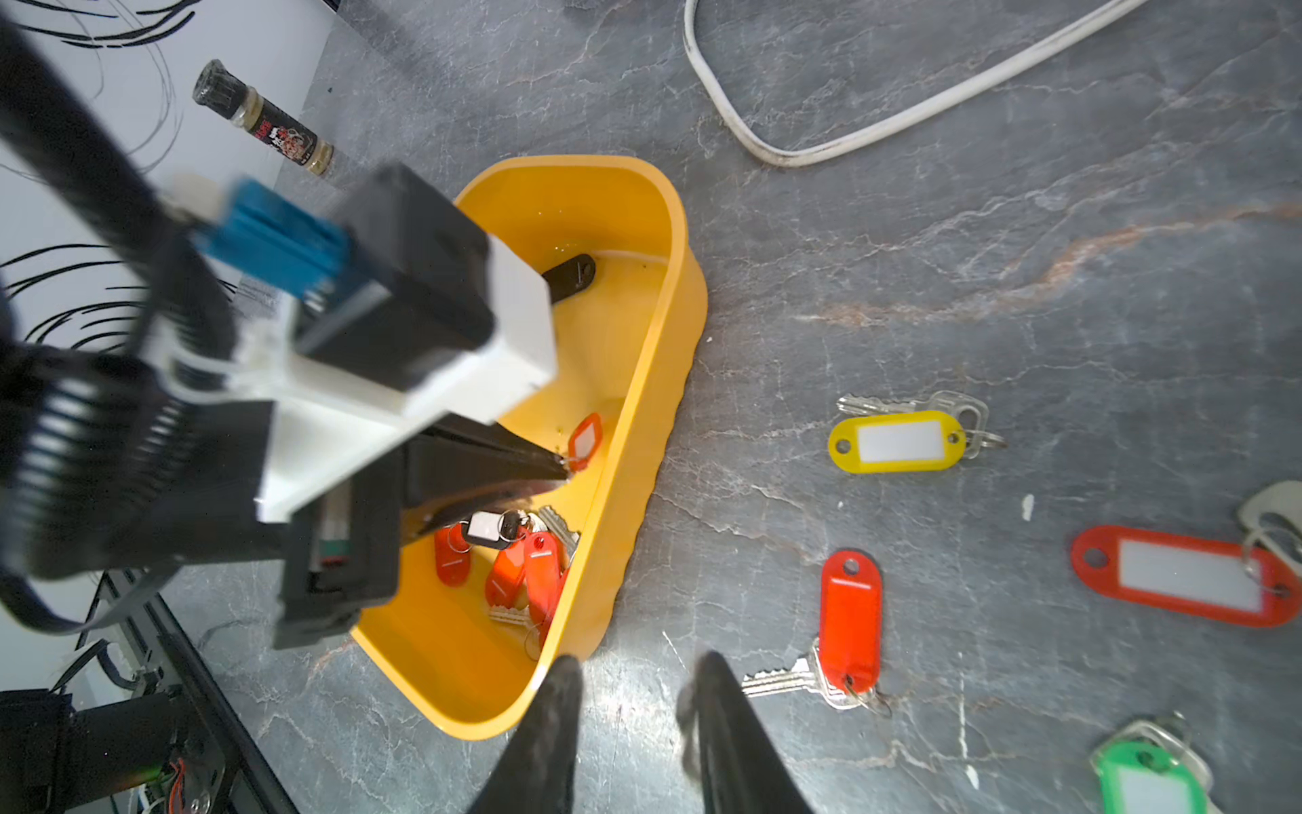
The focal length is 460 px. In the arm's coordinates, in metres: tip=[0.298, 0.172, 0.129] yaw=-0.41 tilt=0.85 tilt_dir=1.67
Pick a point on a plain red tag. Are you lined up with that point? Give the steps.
Plain red tag: at (848, 621)
Where the gripper would land if it went straight down: (775, 595)
Offset right in the picture ~ 0.029 m
Offset up in the picture ~ -0.006 m
Picture right, in the arm's axes = (cos(yaw), sin(yaw)) = (cos(-0.41), sin(-0.41)) = (0.917, -0.399)
Picture up, in the arm's axes = (-sin(yaw), cos(yaw)) = (0.399, 0.917)
Move = offset right * picture right + offset up * picture up = 0.029 * (0.917, -0.399) + (-0.006) * (0.399, 0.917) = (0.024, -0.017) m
Target = tip + move = (0.298, 0.172) + (0.024, -0.017) = (0.322, 0.155) m
Length of the move = sqrt(0.024**2 + (-0.017)**2) = 0.029 m
Lined up (within 0.02 m)? 0.029 >= 0.02, so no
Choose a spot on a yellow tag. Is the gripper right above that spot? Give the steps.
Yellow tag: at (896, 440)
Where the gripper would land if it went straight down: (775, 595)
Offset right in the picture ~ 0.052 m
Offset up in the picture ~ 0.060 m
Picture right, in the arm's axes = (cos(yaw), sin(yaw)) = (cos(-0.41), sin(-0.41)) = (0.917, -0.399)
Picture up, in the arm's axes = (-sin(yaw), cos(yaw)) = (0.399, 0.917)
Move = offset right * picture right + offset up * picture up = 0.052 * (0.917, -0.399) + 0.060 * (0.399, 0.917) = (0.072, 0.034) m
Target = tip + move = (0.298, 0.172) + (0.072, 0.034) = (0.370, 0.206) m
Length of the move = sqrt(0.072**2 + 0.034**2) = 0.080 m
Lined up (within 0.02 m)? 0.080 >= 0.02, so no
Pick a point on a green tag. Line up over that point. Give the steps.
Green tag: at (1142, 774)
Where the gripper would land if it went straight down: (775, 595)
Offset right in the picture ~ 0.106 m
Offset up in the picture ~ -0.039 m
Picture right, in the arm's axes = (cos(yaw), sin(yaw)) = (cos(-0.41), sin(-0.41)) = (0.917, -0.399)
Picture up, in the arm's axes = (-sin(yaw), cos(yaw)) = (0.399, 0.917)
Move = offset right * picture right + offset up * picture up = 0.106 * (0.917, -0.399) + (-0.039) * (0.399, 0.917) = (0.082, -0.078) m
Target = tip + move = (0.298, 0.172) + (0.082, -0.078) = (0.380, 0.094) m
Length of the move = sqrt(0.082**2 + (-0.078)**2) = 0.113 m
Lined up before moving (within 0.02 m)? 0.113 >= 0.02, so no
